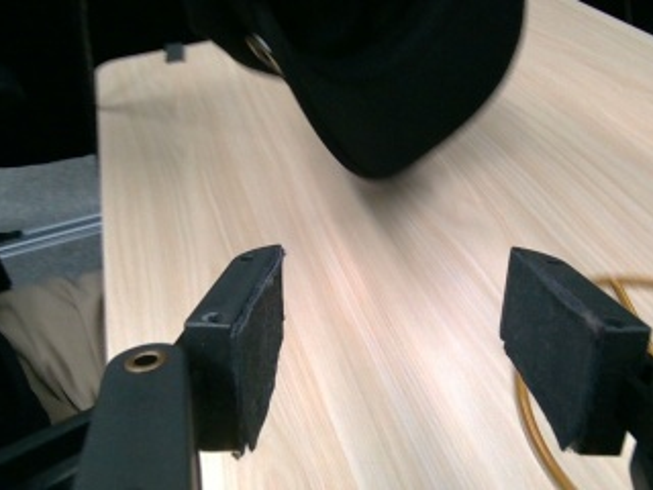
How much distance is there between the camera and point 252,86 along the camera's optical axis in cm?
46.4

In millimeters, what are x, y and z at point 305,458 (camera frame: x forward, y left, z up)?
(214, 10, -103)

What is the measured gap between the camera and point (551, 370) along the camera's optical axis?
79 mm

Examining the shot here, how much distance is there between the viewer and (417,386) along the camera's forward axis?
234 mm

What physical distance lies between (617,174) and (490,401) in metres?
0.23

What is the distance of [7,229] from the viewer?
1.24 m

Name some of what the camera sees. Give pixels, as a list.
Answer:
- ring (633,297)

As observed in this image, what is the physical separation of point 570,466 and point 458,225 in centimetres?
16.2

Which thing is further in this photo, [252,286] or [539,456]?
[539,456]

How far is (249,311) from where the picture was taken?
76mm

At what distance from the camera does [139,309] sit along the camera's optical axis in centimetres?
28.3

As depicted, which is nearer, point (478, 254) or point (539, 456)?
point (539, 456)

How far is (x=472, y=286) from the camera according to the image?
274 millimetres

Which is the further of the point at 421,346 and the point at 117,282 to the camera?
the point at 117,282

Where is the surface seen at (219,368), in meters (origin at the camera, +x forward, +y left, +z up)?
(0.071, 0.017, -0.019)

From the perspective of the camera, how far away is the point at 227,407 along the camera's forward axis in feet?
0.24

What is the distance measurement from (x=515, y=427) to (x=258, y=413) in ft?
0.59
